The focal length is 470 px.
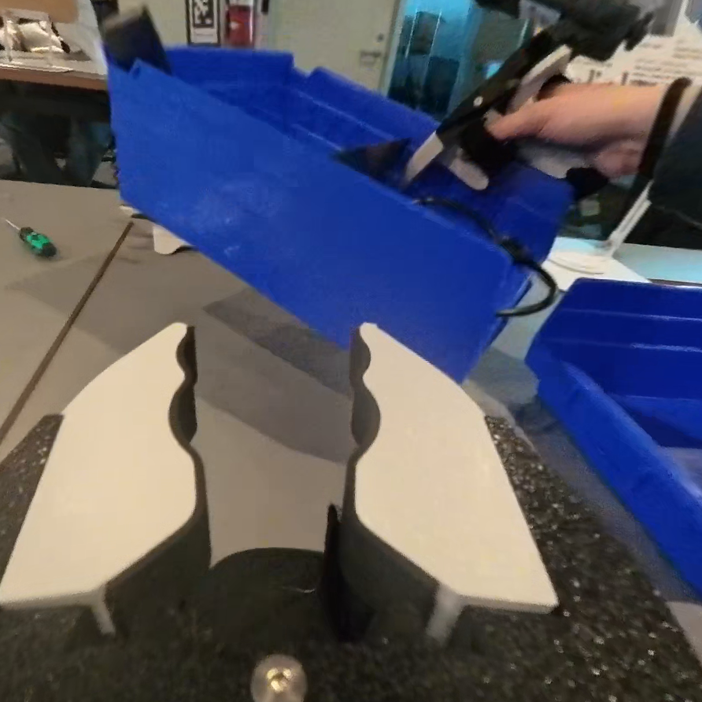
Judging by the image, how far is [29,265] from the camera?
0.436 m

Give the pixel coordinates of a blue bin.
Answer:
(289,238)

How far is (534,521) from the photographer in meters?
0.077

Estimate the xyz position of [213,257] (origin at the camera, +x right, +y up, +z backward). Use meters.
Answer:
(-0.097, 0.063, -0.308)

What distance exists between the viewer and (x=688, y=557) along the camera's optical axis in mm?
288

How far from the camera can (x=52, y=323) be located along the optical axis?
36.3cm

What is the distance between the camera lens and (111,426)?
8.2cm

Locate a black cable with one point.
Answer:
(552, 286)

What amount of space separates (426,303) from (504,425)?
0.509 feet

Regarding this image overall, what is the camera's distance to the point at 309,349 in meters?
0.418

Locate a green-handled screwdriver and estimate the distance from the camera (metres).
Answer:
[37,241], 0.443 metres

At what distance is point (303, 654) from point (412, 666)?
0.039 ft

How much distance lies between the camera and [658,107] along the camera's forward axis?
331 mm

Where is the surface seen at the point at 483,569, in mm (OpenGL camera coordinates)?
(17, -31, -69)

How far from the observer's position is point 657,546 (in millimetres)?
316
